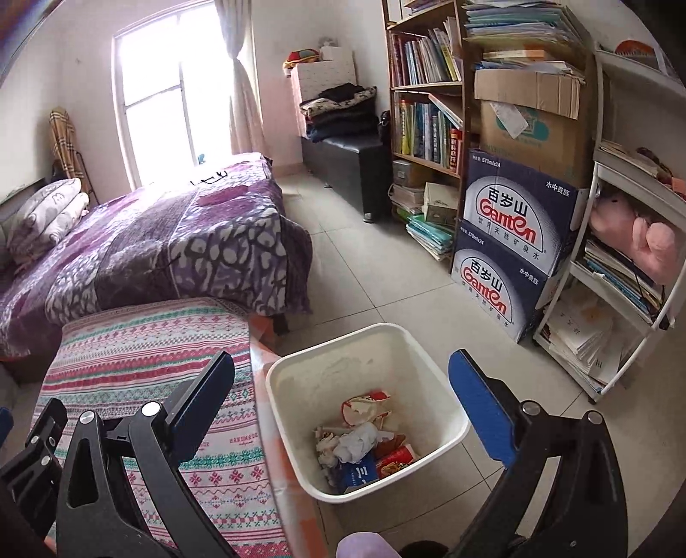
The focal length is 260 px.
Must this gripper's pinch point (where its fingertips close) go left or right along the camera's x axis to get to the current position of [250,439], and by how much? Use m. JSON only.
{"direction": "left", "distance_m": 0.113}

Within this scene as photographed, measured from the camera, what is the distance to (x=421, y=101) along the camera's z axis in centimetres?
83.7

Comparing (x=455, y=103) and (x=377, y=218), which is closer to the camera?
(x=455, y=103)

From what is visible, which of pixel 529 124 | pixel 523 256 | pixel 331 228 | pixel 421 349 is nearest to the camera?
pixel 421 349

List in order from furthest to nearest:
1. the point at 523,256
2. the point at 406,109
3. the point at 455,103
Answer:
the point at 406,109 > the point at 455,103 > the point at 523,256

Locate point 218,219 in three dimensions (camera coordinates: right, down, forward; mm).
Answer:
(-307, -151, 591)

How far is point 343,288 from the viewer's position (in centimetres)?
90.4

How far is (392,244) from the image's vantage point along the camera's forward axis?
44.13 inches

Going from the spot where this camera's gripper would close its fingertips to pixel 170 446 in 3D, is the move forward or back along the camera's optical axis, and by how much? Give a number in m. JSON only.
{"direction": "back", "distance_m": 0.075}

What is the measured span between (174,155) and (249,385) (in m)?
2.60

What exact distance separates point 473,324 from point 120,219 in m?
1.42

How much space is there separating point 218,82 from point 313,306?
233.2 centimetres

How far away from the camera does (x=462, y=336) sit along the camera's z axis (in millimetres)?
691

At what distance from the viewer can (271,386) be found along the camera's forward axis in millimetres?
327

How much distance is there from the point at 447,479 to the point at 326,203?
1511 millimetres

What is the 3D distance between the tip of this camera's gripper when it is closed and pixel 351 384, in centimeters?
35.3

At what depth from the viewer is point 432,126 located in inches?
32.74

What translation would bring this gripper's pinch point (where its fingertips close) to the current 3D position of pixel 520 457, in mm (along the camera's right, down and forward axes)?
(44, 9, -85)

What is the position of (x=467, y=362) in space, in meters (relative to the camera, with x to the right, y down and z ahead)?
(0.049, 0.032, 0.092)

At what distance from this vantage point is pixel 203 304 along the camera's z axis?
0.48 m

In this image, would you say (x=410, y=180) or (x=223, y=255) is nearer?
(x=223, y=255)

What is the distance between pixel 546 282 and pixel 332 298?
64.4 cm

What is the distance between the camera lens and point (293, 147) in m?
2.24

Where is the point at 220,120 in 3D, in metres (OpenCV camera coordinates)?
(-1.144, -1.488, 1.934)

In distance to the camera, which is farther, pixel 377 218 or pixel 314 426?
pixel 377 218

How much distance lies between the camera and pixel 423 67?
66.7 centimetres

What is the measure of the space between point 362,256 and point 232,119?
1.86 metres
